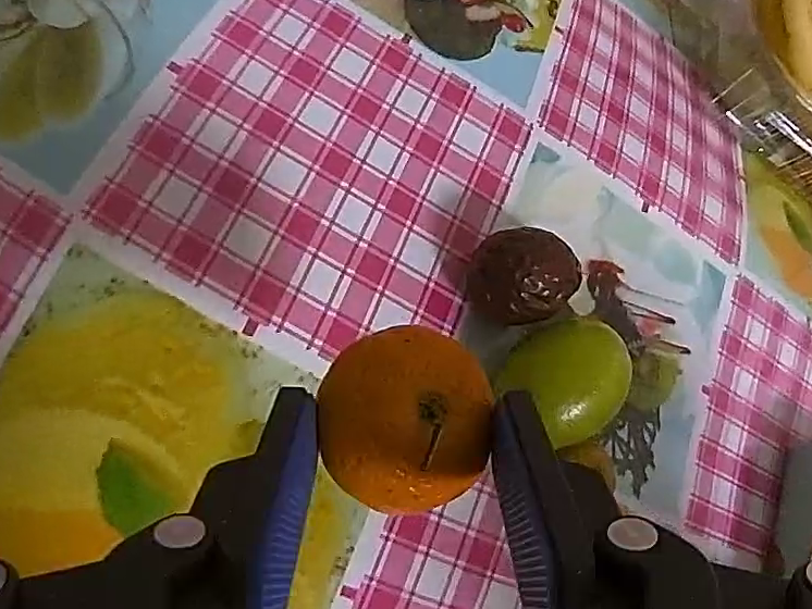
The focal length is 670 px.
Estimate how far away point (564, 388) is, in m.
0.20
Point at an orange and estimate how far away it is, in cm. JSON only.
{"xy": [406, 399], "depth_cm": 11.6}
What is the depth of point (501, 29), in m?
0.28
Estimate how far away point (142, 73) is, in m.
0.21
